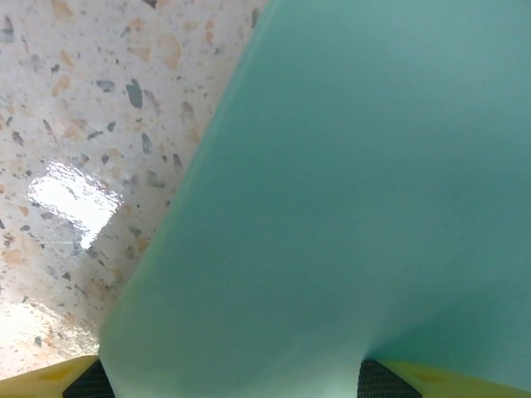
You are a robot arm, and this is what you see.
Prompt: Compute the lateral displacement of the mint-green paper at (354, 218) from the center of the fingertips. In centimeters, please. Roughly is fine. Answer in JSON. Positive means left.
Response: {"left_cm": -2}

